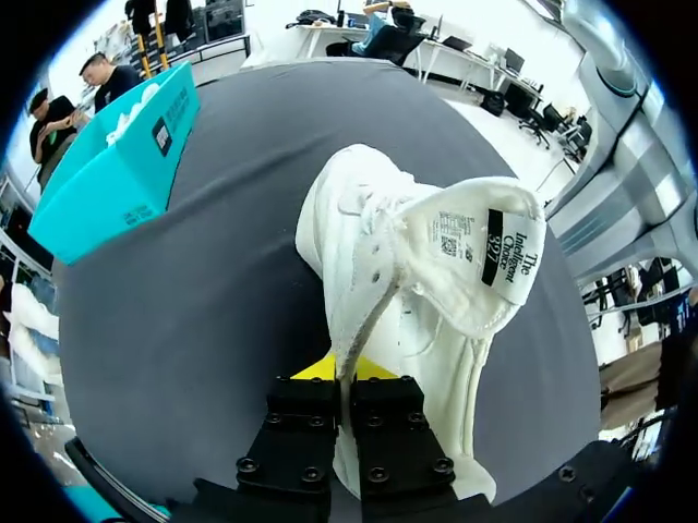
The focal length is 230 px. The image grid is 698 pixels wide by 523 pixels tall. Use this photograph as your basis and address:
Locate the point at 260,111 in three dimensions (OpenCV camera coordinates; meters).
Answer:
(-0.174, -0.312, 0.361)

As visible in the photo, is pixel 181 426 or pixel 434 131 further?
pixel 434 131

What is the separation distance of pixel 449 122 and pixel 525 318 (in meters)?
0.445

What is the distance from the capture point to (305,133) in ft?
1.094

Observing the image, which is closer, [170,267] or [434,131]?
[170,267]

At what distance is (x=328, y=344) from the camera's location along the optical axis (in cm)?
20.9

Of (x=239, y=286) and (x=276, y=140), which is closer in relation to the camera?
(x=239, y=286)

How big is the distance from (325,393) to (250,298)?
17.2cm

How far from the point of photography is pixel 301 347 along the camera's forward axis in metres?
0.206

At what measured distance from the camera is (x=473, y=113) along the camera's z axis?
2.149 m

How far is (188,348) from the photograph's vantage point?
188mm

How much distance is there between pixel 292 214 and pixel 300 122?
0.213 meters

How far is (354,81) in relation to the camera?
0.465 meters

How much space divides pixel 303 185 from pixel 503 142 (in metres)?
2.867

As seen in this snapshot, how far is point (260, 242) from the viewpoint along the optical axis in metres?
0.245

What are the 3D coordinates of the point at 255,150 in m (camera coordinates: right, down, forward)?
(-0.143, -0.182, 0.307)

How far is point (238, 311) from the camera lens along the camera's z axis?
0.212 metres
